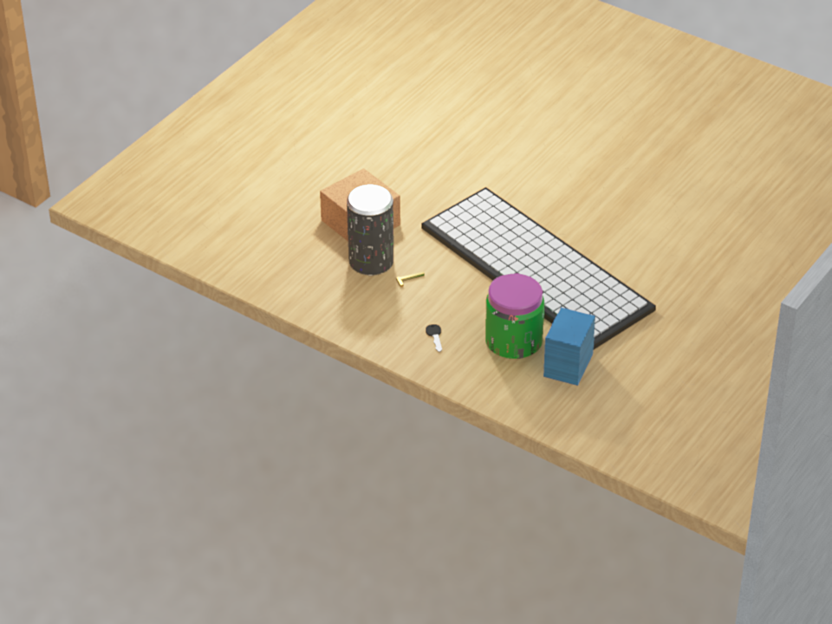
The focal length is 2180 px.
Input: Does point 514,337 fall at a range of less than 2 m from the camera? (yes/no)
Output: no
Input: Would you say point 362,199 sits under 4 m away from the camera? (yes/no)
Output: yes
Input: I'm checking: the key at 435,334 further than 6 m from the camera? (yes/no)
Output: no
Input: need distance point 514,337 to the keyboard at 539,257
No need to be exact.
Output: As the crow flies, point 514,337 to the keyboard at 539,257 is 0.2 m.
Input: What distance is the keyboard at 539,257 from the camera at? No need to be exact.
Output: By my estimate, the keyboard at 539,257 is 3.2 m from the camera.
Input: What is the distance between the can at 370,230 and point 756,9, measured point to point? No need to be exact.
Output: The Euclidean distance from the can at 370,230 to point 756,9 measures 2.2 m.
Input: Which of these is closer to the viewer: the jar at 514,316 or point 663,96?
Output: Between the jar at 514,316 and point 663,96, the lens is nearest to the jar at 514,316.
